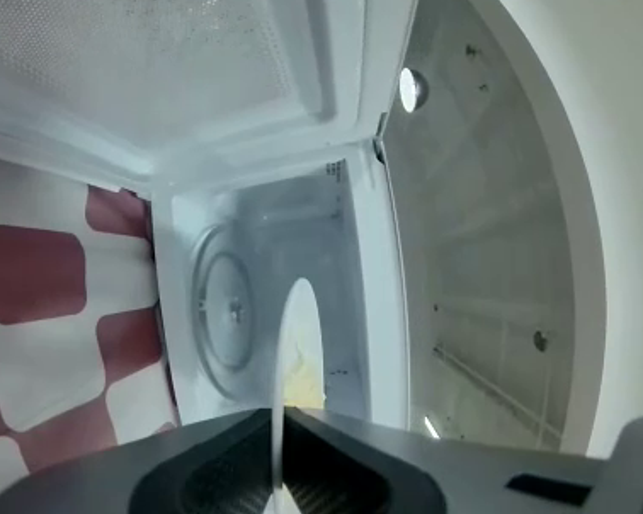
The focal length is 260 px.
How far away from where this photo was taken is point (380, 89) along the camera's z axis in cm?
14.6

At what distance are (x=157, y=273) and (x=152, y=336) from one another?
0.230 ft

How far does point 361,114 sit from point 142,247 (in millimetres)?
244

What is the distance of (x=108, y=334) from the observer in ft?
0.56

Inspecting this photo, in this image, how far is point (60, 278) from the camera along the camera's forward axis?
0.441ft

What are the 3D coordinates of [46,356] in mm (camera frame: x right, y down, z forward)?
(-193, 69, 111)

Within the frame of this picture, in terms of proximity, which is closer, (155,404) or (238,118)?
(238,118)

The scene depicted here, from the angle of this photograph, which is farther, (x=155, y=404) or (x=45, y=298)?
(x=155, y=404)

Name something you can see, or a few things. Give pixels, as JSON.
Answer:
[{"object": "plate", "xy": [300, 341]}]

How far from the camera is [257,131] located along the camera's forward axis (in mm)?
178

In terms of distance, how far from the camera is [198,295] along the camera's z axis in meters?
0.26

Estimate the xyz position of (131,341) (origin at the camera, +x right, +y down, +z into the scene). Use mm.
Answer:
(-183, 81, 198)

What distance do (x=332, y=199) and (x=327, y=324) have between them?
229mm

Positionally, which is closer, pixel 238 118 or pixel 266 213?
pixel 238 118

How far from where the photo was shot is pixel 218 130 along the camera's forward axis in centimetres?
16.9

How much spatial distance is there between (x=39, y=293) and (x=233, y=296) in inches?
9.86

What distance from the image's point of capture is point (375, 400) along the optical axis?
0.694 feet

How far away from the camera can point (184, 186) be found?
225 millimetres
